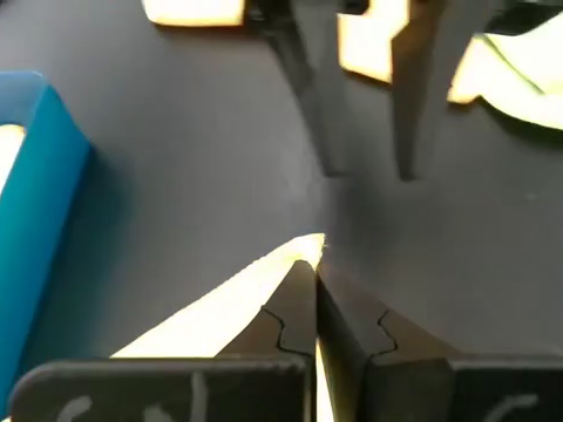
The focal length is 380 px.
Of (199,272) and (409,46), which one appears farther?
(199,272)

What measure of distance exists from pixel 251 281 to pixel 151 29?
0.28m

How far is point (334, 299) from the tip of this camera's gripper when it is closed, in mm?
30

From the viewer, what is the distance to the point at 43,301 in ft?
0.88

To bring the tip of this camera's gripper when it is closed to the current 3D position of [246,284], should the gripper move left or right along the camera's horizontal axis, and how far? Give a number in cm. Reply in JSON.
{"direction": "left", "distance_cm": 3.2}

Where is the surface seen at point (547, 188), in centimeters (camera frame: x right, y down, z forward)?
(17.7, -1.5, 25.1)

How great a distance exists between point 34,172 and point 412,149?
24.3 centimetres

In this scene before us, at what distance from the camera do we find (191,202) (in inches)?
11.22

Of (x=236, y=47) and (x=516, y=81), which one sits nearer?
(x=516, y=81)

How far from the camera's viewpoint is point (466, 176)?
26.3 centimetres

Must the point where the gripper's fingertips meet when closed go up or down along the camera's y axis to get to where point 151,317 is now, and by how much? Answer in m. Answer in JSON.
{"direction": "down", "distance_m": 0.051}

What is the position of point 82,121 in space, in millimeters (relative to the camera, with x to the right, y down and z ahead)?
(-177, -80, 335)

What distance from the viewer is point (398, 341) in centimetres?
6.1

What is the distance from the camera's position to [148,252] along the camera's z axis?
0.27m

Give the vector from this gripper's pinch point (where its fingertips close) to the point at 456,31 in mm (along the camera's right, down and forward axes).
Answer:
(52, -84, 24)

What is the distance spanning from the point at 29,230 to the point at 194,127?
14.2 cm

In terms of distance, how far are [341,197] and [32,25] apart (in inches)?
15.30

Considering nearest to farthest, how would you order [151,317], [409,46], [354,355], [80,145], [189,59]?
[354,355]
[409,46]
[151,317]
[80,145]
[189,59]

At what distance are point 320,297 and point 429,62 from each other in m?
0.10

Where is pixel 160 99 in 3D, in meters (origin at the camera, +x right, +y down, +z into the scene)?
(-0.107, -0.099, 0.333)

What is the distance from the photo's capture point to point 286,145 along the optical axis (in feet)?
0.96

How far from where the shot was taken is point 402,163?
142 mm

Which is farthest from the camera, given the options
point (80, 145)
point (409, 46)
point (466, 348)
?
point (80, 145)

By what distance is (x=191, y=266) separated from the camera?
263mm

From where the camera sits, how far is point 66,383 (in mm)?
35

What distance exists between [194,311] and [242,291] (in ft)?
0.11

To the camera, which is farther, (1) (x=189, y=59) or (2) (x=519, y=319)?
(1) (x=189, y=59)
